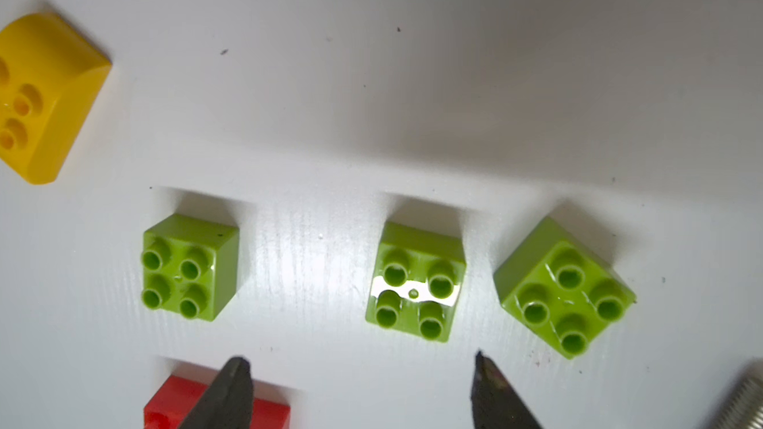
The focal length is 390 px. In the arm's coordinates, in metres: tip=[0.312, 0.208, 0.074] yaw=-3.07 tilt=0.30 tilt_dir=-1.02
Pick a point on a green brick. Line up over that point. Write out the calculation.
Green brick: pixel (416, 286)
Where the gripper would land: (381, 287)
Gap right in the picture ≈ 0.013 m
Gap up in the picture ≈ 0.001 m
Picture right, in the arm's axes = (cos(yaw), sin(yaw)) = (cos(-3.07), sin(-3.07)) = (-0.997, -0.072)
Picture up, in the arm's axes = (-sin(yaw), cos(yaw)) = (0.072, -0.997)
Move = gap right · picture right + gap up · picture up = 0.013 · (-0.997, -0.072) + 0.001 · (0.072, -0.997) = (-0.013, -0.002) m
Goal = tip + move = (0.312, 0.208) + (-0.013, -0.002) = (0.299, 0.206) m
Length of the move = √((-0.013)² + (-0.002)²) = 0.013 m
Already lined up (within 0.02 m)? 0.013 < 0.02, so yes
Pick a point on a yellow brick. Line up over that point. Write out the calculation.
Yellow brick: pixel (38, 96)
Where the gripper would land: (381, 287)
Gap right in the picture ≈ -0.131 m
Gap up in the picture ≈ 0.062 m
Picture right, in the arm's axes = (cos(yaw), sin(yaw)) = (cos(-3.07), sin(-3.07)) = (-0.997, -0.072)
Picture up, in the arm's axes = (-sin(yaw), cos(yaw)) = (0.072, -0.997)
Move = gap right · picture right + gap up · picture up = -0.131 · (-0.997, -0.072) + 0.062 · (0.072, -0.997) = (0.135, -0.052) m
Goal = tip + move = (0.312, 0.208) + (0.135, -0.052) = (0.447, 0.156) m
Length of the move = √(0.135² + (-0.052)²) = 0.145 m
Already lined up (within 0.02 m)? 0.145 ≥ 0.02, so no
